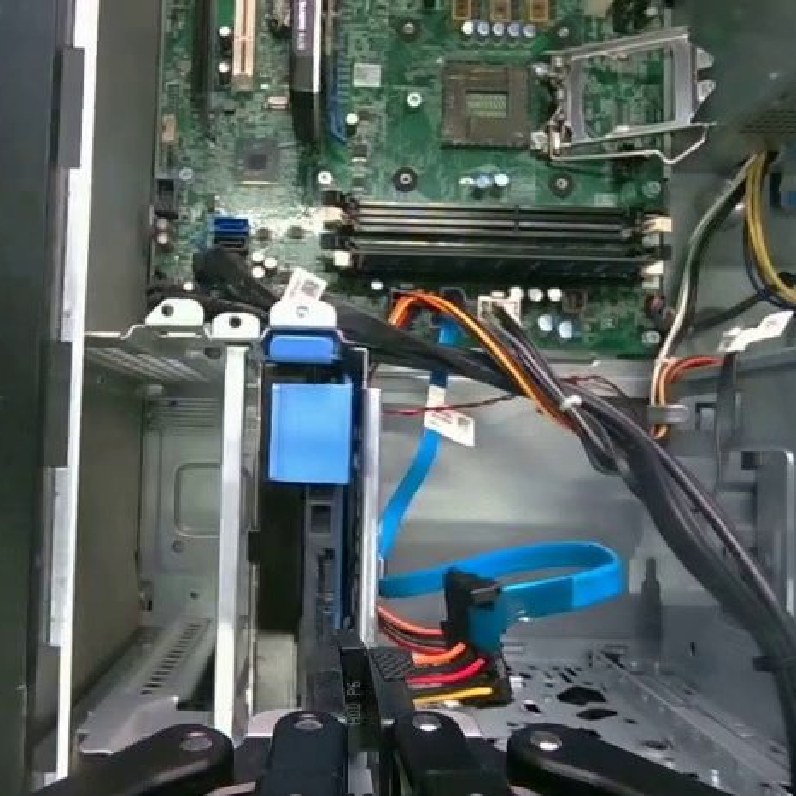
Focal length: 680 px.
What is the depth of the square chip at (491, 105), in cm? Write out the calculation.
Physical size: about 4.0 cm
Edges: (444, 105), (528, 105)
Apparent size = 528 - 444 = 84 px
Distance from the camera = focal length * physical size / apparent size = 680 * 4.0 / 84 = 32.4 cm
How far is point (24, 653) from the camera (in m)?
0.16
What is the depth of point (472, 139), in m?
0.32
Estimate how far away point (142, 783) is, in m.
0.10
